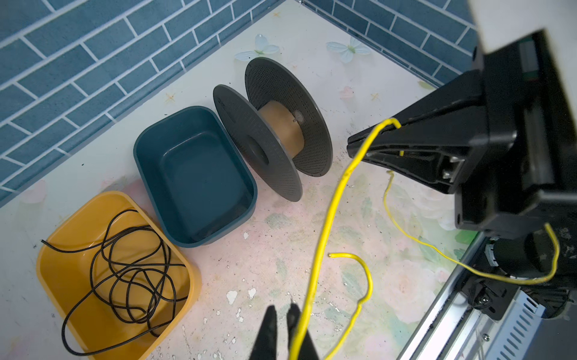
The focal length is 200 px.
How far ahead of the fingertips is the dark blue bin near (193, 175), measured along the gripper's pointing direction (meters)? Round it.
Answer:
It's 0.34 meters.
how much left or right till im lined up with the yellow bin near (53, 268)
Measure in meters. Round it.
Answer:
It comes to 0.36 meters left.
Which side of the fingers is the dark blue bin near (193, 175) on, and how far over (meters)? Round it.
Answer:
About 0.18 meters left.
Moving forward 0.1 meters along where it's aimed, does the hand stay short of the yellow bin near (53, 268)?
Answer:
Yes.
